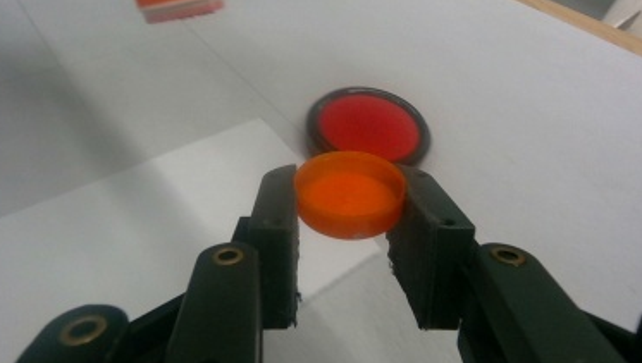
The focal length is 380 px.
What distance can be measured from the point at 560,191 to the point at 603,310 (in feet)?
0.216

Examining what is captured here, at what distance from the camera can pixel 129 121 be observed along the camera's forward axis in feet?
0.677

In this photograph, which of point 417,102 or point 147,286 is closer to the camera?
point 147,286

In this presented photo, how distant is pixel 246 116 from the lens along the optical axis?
0.218m

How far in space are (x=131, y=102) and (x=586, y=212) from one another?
0.847 feet

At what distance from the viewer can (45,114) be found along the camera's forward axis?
0.203m

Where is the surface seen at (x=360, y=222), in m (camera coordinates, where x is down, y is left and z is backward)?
(0.008, -0.008, -0.077)

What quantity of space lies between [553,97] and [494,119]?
0.060 m

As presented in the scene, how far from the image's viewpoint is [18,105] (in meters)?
0.205

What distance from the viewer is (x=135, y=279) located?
0.148m

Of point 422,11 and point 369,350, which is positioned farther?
point 422,11

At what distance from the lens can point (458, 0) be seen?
0.355m

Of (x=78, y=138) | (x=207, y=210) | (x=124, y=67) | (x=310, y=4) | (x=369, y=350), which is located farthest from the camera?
(x=310, y=4)

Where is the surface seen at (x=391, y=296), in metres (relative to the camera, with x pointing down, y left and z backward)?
(0.048, -0.029, -0.156)

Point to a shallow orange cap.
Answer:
[348,195]

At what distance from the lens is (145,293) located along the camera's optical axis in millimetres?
146

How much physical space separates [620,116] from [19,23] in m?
0.423

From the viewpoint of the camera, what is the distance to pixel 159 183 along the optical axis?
0.180m
